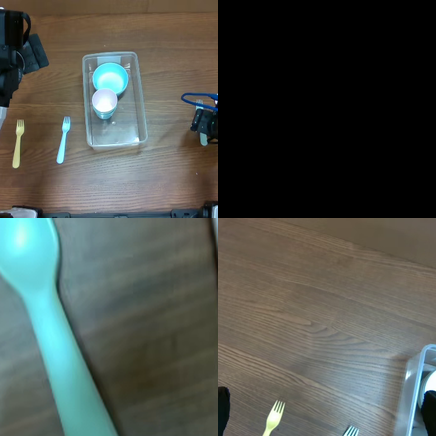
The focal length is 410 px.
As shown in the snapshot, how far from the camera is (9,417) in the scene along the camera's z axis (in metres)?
0.153

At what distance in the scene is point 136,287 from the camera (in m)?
0.154

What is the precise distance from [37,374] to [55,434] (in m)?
0.024

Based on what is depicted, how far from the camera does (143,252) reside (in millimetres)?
154

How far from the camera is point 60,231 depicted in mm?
152

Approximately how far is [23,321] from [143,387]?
0.051m

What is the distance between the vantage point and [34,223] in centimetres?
14.6

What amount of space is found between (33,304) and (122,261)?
36 mm

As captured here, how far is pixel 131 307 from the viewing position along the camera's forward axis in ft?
0.506

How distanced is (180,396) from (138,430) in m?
0.020

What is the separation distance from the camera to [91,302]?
15.3 centimetres

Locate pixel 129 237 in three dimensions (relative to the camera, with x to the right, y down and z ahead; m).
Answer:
(0.007, -0.032, 0.153)

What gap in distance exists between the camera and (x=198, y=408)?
0.516 ft

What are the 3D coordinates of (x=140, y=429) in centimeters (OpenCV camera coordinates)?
(1.1, 3.9, 15.6)

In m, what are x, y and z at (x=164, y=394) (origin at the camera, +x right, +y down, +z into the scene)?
(0.020, 0.026, 0.157)

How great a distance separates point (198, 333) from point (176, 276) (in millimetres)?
22

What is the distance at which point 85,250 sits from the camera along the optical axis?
0.152m

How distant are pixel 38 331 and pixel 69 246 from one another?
3.3 cm
